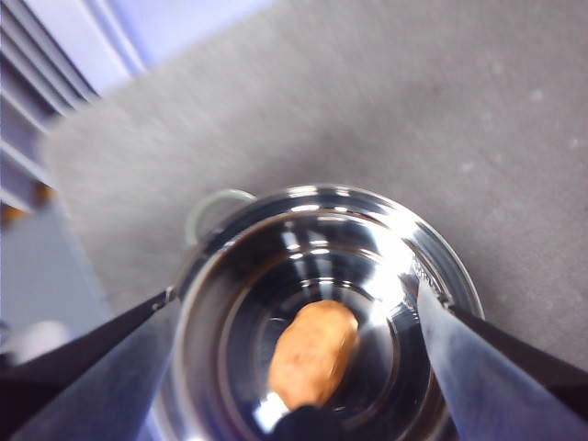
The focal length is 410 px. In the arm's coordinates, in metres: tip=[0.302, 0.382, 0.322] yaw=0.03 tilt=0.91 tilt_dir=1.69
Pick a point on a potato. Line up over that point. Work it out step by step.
Potato: at (312, 354)
Where the gripper would land: (329, 395)
Error right in the picture: about -0.011 m
Error up in the picture: about 0.027 m
Picture right, in the arm's axes = (cos(yaw), sin(yaw)) = (cos(0.03), sin(0.03)) = (1.000, 0.030)
Picture up, in the arm's axes = (-sin(yaw), cos(yaw)) = (-0.030, 1.000)
Move = error right * picture right + error up * picture up = -0.011 * (1.000, 0.030) + 0.027 * (-0.030, 1.000) = (-0.012, 0.027) m
Goal = tip + move = (0.302, 0.382) + (-0.012, 0.027) = (0.290, 0.409) m
Length of the move = sqrt((-0.012)^2 + 0.027^2) = 0.030 m
Lined up already (within 0.02 m)? 0.030 >= 0.02, so no
